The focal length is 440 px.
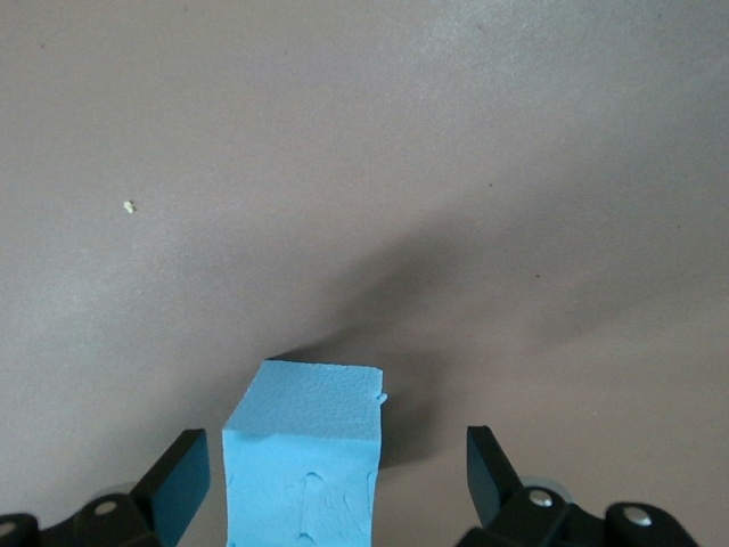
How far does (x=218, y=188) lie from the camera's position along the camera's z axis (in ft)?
0.649

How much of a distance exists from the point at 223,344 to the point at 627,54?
21.8 cm

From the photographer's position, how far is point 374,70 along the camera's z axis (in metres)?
0.182

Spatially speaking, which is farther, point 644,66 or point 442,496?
point 442,496

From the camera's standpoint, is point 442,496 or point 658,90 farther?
point 442,496

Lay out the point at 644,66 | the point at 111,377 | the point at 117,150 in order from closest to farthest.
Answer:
the point at 644,66 → the point at 117,150 → the point at 111,377

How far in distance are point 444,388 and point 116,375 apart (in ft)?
0.550

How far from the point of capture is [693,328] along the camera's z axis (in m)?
0.203

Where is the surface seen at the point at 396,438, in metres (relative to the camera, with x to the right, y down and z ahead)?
(0.015, 0.083, 0.225)

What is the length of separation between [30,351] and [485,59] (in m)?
0.259

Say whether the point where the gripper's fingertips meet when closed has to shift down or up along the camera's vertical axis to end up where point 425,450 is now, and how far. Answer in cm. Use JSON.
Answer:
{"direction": "down", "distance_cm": 3.1}

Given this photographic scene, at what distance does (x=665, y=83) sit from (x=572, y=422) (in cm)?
15.8

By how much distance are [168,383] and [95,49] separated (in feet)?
0.515

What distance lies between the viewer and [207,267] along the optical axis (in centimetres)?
20.8

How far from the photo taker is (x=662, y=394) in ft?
0.698

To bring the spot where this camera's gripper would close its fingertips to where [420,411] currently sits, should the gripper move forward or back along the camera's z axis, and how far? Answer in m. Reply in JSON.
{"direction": "forward", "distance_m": 0.058}

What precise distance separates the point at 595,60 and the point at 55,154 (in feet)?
0.776

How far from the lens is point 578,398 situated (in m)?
0.215

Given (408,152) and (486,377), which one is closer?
(408,152)

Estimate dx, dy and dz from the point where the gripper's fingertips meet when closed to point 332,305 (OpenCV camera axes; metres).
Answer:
(-0.006, -0.045, 0.046)

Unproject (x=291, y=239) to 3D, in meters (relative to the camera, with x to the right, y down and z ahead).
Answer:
(-0.035, -0.016, 0.202)

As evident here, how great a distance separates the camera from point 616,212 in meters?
0.191

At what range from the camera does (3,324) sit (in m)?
0.221

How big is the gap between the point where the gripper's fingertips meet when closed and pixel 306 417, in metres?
0.014

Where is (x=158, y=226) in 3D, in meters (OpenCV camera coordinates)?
(-0.097, -0.023, 0.204)

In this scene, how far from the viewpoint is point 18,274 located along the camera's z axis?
0.214 metres

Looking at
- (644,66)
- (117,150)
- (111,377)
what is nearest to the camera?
(644,66)
